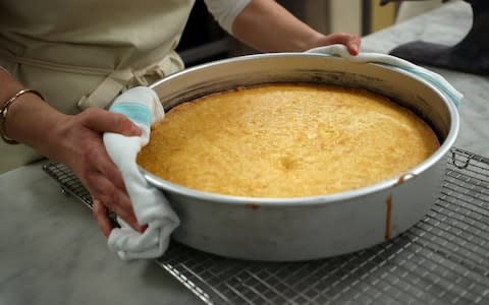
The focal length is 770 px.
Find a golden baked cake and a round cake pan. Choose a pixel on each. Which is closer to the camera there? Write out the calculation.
Golden baked cake: pixel (286, 141), depth ≈ 95.0 cm
Round cake pan: pixel (316, 211), depth ≈ 73.5 cm
Compare the depths: 73.5 < 95.0
Closer to the camera: round cake pan
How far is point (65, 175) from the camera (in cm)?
102.5
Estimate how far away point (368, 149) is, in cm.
90.9
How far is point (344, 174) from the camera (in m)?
0.859
